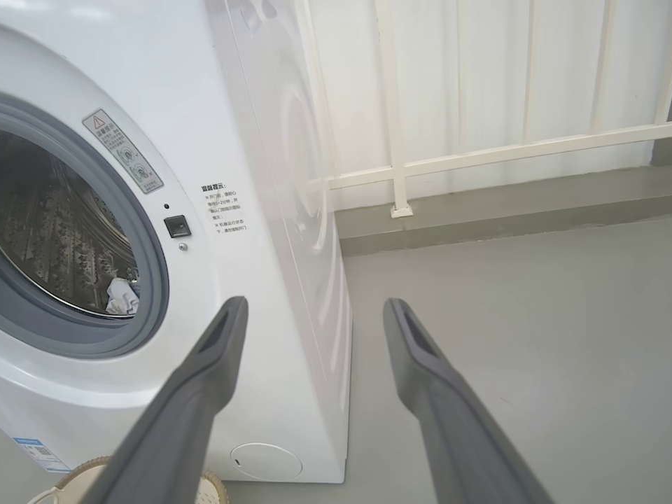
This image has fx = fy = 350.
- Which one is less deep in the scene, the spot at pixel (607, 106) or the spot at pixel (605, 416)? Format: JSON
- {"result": "spot at pixel (605, 416)"}
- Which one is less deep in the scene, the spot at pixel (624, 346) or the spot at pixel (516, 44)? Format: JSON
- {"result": "spot at pixel (624, 346)"}
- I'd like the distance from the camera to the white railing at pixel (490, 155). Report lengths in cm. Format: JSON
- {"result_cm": 120.7}
